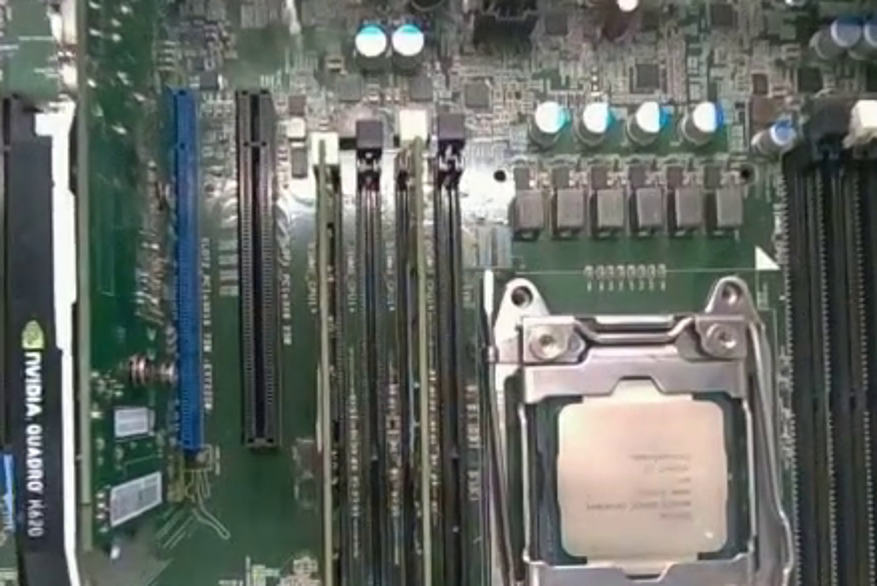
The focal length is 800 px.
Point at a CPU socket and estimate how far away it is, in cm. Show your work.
Pixel: (638, 475)
Edge pixels: (488, 480), (777, 470)
Size in pixels = √((777 − 488)² + (480 − 470)²) = 289 px
Actual size ≈ 7.5 cm
Distance = focal length × actual size / size in pixels = 800 × 7.5 / 289 = 20.8 cm
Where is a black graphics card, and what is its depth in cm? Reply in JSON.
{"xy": [36, 375], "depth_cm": 13.4}
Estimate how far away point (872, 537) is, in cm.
20.7
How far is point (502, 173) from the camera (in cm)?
20.8
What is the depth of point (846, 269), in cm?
20.7
